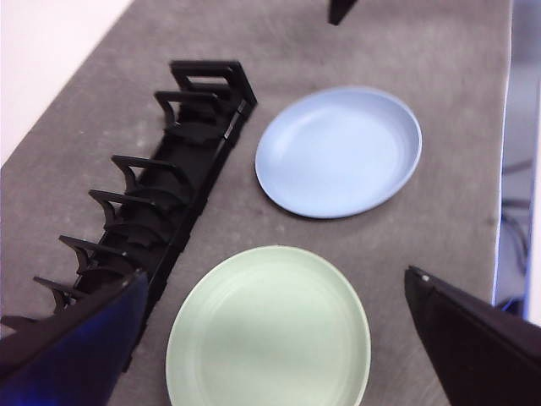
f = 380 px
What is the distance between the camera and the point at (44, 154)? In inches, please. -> 26.6 in
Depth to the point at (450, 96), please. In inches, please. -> 19.0 in
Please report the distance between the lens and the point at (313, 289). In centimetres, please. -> 39.4 cm
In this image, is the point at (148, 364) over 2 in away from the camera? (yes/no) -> yes
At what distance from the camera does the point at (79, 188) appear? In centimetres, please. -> 60.1 cm
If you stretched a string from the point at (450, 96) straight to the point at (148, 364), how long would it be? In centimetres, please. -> 49.6 cm
